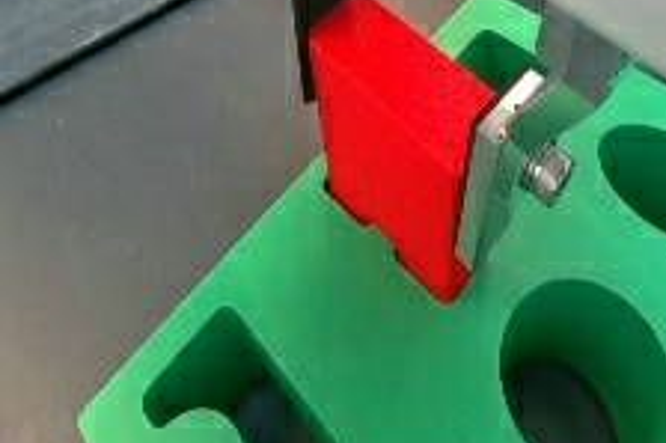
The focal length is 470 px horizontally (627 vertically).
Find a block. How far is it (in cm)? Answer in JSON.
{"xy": [388, 141], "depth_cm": 14.2}
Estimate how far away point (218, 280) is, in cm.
17.4
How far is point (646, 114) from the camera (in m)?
0.19
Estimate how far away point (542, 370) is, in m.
0.20
